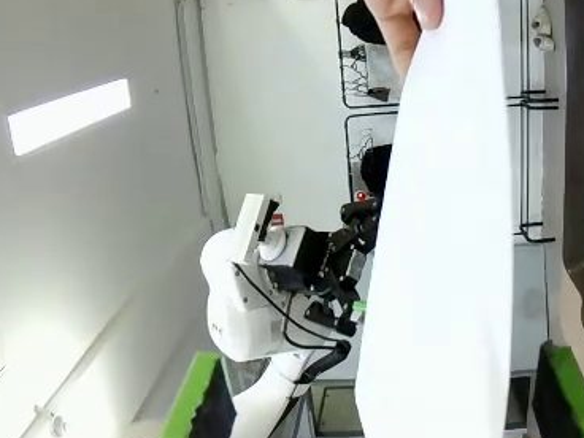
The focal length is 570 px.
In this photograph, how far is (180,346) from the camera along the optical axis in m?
4.115

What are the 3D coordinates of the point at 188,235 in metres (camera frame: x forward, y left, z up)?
(4.464, 0.819, -0.134)

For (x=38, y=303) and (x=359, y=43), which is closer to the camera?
(x=38, y=303)

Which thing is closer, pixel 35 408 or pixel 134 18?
pixel 35 408

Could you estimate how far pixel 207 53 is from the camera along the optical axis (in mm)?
4744

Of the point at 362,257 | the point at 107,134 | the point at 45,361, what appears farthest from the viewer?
the point at 107,134

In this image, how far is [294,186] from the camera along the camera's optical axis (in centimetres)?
496.7

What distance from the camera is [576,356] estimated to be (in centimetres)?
73.1

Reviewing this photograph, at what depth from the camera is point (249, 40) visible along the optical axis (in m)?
4.627

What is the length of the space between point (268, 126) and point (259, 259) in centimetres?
426.7

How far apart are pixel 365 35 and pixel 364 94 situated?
62.3 centimetres

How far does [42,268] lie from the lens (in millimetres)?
2524

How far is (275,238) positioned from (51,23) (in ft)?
8.223

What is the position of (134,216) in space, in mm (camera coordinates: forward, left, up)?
(3560, 1006, 8)

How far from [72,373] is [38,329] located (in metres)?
0.354

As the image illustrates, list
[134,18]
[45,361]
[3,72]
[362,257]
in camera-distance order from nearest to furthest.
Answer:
[362,257] < [3,72] < [45,361] < [134,18]

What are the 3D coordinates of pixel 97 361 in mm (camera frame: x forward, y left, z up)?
(2953, 1072, -771)

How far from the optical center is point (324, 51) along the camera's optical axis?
14.815ft

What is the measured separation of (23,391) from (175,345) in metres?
1.820

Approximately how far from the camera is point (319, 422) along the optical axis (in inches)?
226.64

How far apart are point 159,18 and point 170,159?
1.040 metres

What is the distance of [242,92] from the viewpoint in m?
4.788

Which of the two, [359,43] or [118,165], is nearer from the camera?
[118,165]
